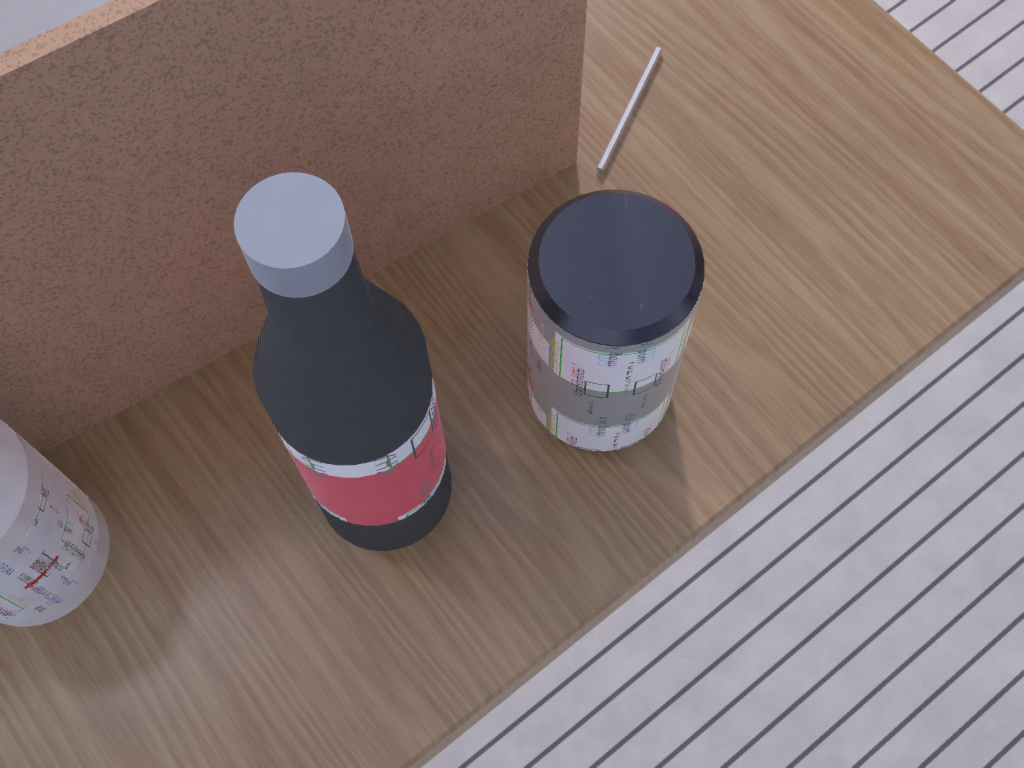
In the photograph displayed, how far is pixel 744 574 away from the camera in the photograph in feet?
4.296

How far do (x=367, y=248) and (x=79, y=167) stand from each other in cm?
17.0

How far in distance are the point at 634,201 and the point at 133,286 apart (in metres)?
0.203

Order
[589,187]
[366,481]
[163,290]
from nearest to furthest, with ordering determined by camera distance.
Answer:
[366,481] < [163,290] < [589,187]

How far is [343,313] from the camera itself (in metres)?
0.346

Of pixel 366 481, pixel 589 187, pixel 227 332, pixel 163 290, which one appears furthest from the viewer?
pixel 589 187

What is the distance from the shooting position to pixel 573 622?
1.660ft

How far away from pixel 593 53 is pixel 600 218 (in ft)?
0.698

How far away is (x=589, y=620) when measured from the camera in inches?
20.00

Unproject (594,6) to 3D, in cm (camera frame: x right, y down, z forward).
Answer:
(4.4, -20.3, 63.6)

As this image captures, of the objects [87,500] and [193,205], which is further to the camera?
[87,500]

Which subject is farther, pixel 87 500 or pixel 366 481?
pixel 87 500

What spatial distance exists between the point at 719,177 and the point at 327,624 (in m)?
0.289

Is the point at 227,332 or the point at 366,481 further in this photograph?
the point at 227,332

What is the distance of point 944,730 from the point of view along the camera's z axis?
124.2 centimetres

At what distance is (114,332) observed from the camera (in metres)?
0.493

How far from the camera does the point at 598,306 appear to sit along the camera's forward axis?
42.9cm

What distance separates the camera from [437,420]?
44.8cm

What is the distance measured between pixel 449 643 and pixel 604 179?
9.56 inches

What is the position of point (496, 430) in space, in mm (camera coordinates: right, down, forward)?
(-7, 21, 541)

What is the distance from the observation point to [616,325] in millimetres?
426

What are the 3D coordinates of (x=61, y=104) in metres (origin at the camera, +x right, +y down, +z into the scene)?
(-0.143, -0.089, 0.375)

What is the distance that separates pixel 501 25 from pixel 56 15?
0.959 feet
